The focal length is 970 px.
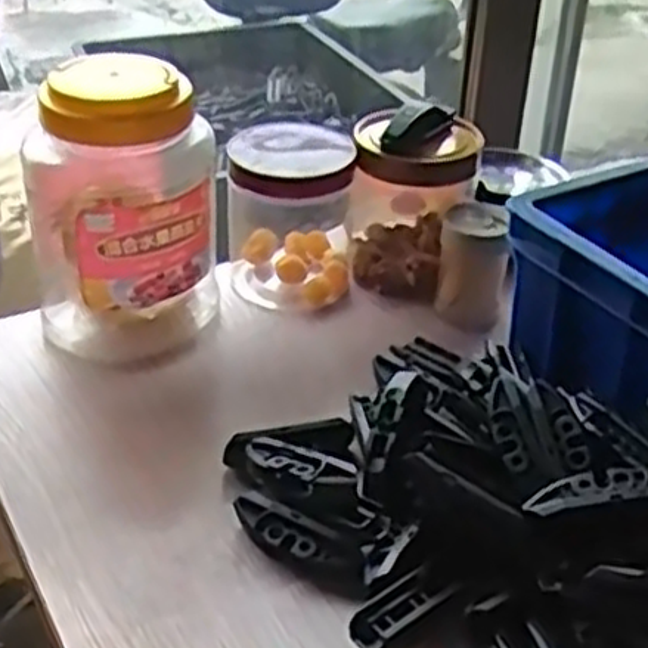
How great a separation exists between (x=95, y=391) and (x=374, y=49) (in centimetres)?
159.0

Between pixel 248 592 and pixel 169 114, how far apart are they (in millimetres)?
267

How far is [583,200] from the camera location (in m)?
0.559

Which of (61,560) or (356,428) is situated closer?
(61,560)

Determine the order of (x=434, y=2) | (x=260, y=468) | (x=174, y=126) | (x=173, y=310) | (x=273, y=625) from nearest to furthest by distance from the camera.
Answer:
(x=273, y=625) < (x=260, y=468) < (x=174, y=126) < (x=173, y=310) < (x=434, y=2)

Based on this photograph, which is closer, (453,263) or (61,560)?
(61,560)

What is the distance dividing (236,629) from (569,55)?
2.407 ft

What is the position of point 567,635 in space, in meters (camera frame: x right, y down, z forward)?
(0.107, 0.137, 0.428)

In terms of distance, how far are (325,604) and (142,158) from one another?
0.883 ft

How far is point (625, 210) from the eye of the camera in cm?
58.0

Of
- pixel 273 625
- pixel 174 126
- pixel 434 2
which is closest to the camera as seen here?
pixel 273 625

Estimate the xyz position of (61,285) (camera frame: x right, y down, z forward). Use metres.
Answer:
(-0.173, -0.025, 0.638)

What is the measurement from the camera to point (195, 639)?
44.2cm

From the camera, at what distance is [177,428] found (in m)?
0.571

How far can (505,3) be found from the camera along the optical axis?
876 mm

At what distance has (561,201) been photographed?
0.549 metres

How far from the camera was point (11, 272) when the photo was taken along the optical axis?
1.109 meters

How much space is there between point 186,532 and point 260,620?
0.070 metres

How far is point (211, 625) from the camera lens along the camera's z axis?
44.8 cm

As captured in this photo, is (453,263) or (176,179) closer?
(176,179)

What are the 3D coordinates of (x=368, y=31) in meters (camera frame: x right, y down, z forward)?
(0.090, -0.593, 1.987)

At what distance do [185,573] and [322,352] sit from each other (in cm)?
20.7

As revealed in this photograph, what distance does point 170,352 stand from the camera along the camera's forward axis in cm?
61.4
